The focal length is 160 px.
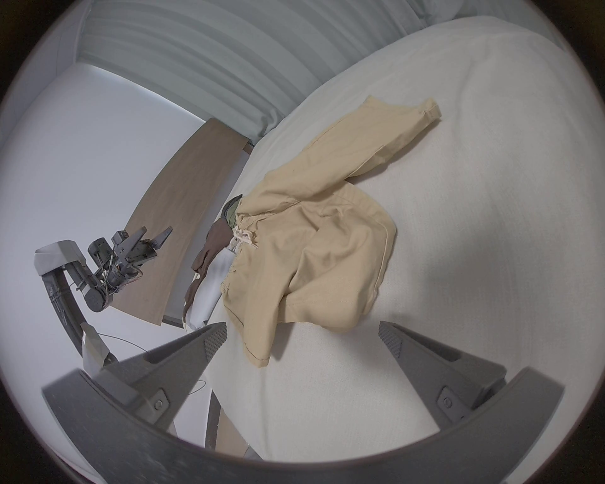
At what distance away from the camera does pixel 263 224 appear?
1.042ft

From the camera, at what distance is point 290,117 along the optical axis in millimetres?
845

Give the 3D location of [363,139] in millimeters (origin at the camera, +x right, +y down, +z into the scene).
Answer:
(88, -148, 201)

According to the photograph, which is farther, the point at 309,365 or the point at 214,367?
the point at 214,367

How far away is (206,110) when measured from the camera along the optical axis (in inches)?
36.98

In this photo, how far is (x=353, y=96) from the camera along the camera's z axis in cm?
34.7

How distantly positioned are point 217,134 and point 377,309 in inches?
59.36

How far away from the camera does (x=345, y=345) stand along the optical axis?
0.420ft

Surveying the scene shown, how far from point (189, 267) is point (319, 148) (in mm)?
949

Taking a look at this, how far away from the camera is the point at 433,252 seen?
0.343 ft

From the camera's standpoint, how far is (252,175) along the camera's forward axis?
0.72 m

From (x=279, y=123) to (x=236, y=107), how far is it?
355 millimetres

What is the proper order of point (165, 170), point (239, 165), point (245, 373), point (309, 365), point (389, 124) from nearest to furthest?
point (309, 365), point (389, 124), point (245, 373), point (165, 170), point (239, 165)

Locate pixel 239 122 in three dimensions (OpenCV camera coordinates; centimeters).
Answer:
(-49.3, -94.6, 105.5)

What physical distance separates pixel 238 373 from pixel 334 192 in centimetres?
31.4

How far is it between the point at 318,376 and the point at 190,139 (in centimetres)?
146.2

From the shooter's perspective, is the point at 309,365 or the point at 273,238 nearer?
the point at 309,365

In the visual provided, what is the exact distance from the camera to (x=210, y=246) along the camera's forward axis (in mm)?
507

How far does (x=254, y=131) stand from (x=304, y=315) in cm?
141.8

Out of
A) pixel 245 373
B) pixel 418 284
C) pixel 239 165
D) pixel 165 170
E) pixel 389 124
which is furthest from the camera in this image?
pixel 239 165

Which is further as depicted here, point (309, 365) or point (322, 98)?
point (322, 98)

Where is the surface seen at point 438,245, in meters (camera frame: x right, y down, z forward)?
(0.104, 0.002, 0.103)

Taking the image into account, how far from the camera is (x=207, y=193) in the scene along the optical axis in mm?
979
